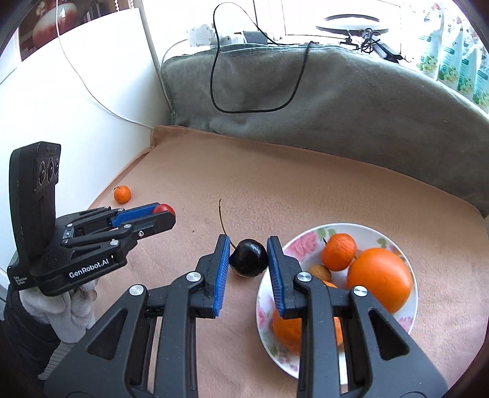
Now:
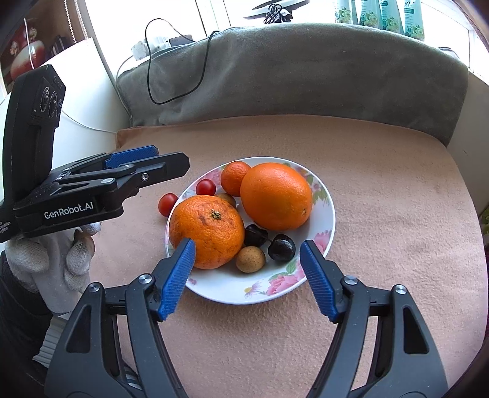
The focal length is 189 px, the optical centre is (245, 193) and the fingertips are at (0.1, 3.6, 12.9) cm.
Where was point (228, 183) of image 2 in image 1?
[334, 260]
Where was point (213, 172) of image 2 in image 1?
[307, 235]
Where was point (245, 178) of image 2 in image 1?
[358, 263]
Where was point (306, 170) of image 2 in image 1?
[399, 250]
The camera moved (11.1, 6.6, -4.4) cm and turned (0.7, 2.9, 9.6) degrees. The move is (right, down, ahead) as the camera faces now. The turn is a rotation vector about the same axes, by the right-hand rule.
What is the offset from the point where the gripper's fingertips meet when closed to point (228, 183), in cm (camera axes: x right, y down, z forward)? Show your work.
Same point in image 1: (334, 260)
Lens distortion: too large to triangulate
Depth ≈ 21.4 cm
Right of the camera = (x − centre x) × depth ÷ focal length = (228 − 245) × 21.4 ÷ 189 = -1.9 cm
Down from the camera = (y − centre y) × depth ÷ focal length = (183 − 193) × 21.4 ÷ 189 = -1.1 cm
Offset = (right, down, depth) − fingertips = (-1.9, -1.1, 21.4) − (0.1, 3.6, 12.9) = (-2.0, -4.7, 8.5) cm
Between the fingers? no
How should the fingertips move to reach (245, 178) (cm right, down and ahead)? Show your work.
Same point in image 1: (358, 263)
Lens distortion: too large to triangulate
Depth ≈ 18.7 cm
Right of the camera = (x − centre x) × depth ÷ focal length = (245 − 245) × 18.7 ÷ 189 = 0.0 cm
Down from the camera = (y − centre y) × depth ÷ focal length = (178 − 193) × 18.7 ÷ 189 = -1.5 cm
Offset = (right, down, depth) − fingertips = (0.0, -1.5, 18.7) − (0.1, 3.6, 12.9) = (-0.1, -5.1, 5.8) cm
Between the fingers? no
